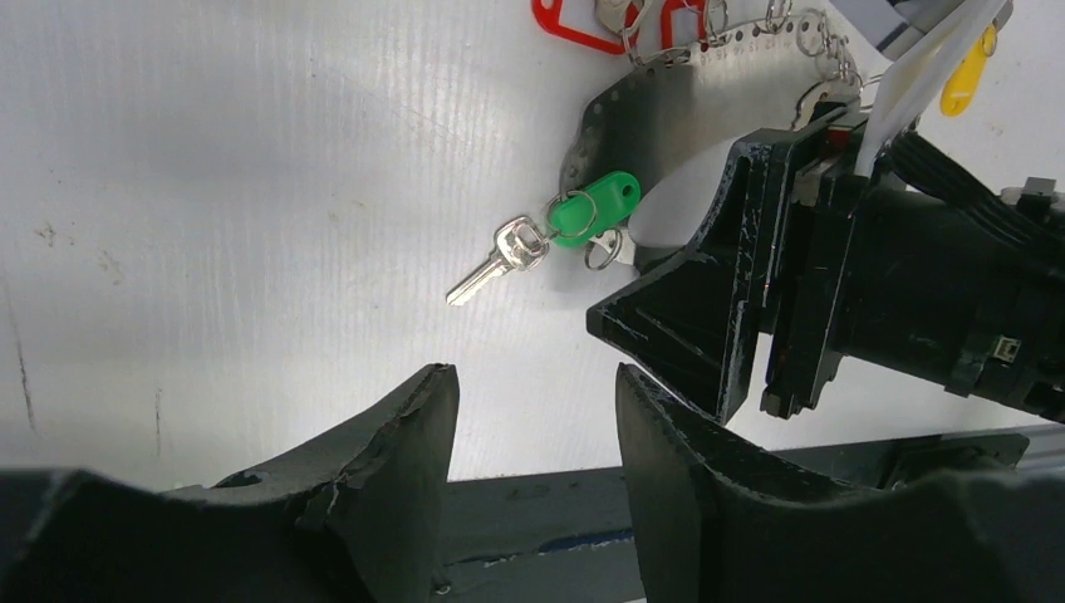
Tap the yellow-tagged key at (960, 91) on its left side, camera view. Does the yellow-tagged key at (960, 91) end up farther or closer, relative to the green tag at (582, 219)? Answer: farther
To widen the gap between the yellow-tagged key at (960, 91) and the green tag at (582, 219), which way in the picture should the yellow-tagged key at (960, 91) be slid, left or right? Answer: right
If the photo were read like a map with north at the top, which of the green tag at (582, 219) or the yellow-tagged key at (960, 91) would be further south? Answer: the green tag
